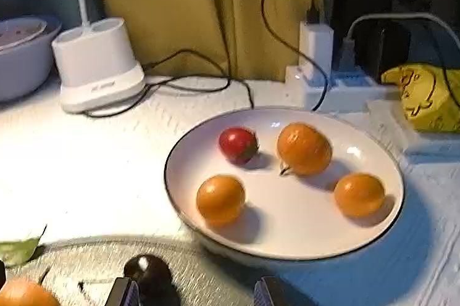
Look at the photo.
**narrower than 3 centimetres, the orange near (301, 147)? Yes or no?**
no

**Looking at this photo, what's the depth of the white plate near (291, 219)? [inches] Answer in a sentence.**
Along the camera's viewing axis, the white plate near (291, 219) is 10.3 inches out.

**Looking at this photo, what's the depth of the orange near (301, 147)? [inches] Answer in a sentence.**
The orange near (301, 147) appears at a camera distance of 10.8 inches.

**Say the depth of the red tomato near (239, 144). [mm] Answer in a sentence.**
The red tomato near (239, 144) has a depth from the camera of 301 millimetres.

